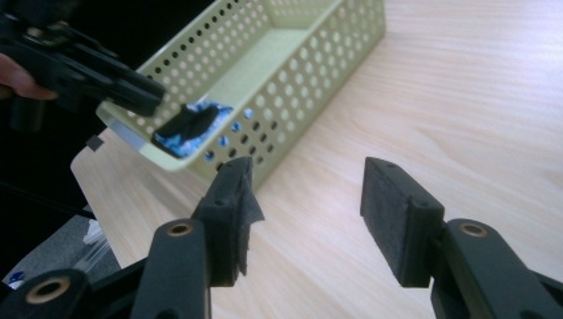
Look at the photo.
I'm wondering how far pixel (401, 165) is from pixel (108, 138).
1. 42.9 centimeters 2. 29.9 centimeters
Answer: 1. 42.9 centimeters
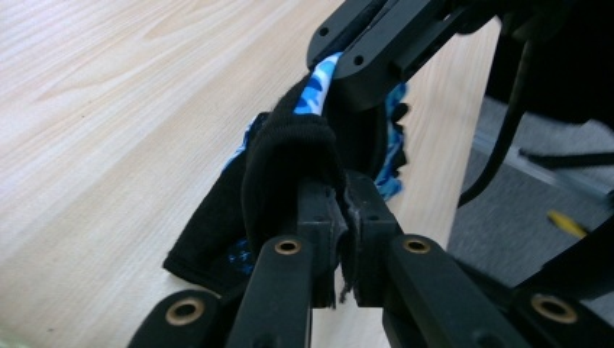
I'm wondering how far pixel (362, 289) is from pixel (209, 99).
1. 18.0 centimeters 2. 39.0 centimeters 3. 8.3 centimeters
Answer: 1. 18.0 centimeters
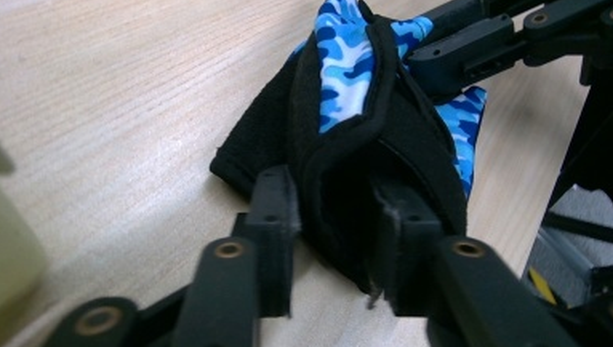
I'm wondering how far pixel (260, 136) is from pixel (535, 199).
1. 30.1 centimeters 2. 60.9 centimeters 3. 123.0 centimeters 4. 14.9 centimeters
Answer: 4. 14.9 centimeters
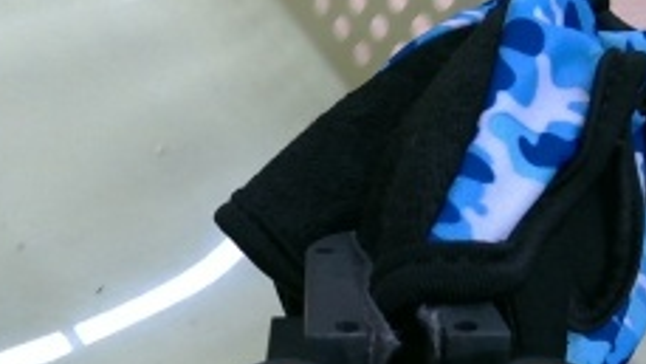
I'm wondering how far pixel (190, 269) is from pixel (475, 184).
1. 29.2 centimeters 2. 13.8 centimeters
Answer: 2. 13.8 centimeters
